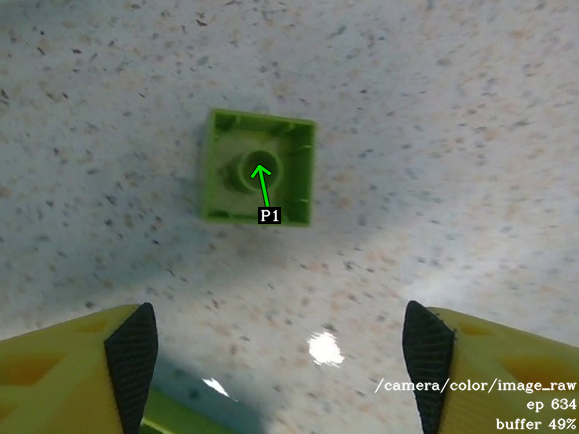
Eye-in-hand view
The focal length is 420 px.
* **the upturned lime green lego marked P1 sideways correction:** left by 0.3 inches
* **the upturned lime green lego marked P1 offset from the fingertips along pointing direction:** 1.8 inches
